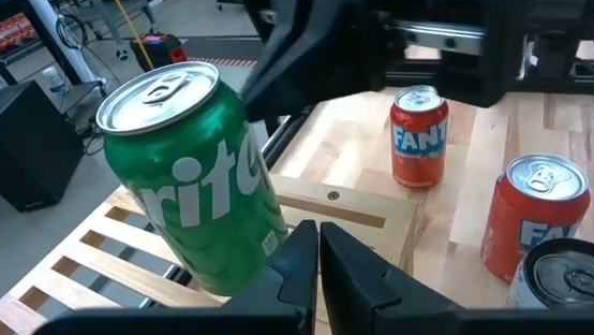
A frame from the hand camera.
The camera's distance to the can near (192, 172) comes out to 13.5 centimeters.
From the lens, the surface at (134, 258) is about 25.7 centimeters away.
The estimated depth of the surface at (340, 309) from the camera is 7.9 centimeters.
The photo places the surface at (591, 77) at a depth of 52.9 centimeters.
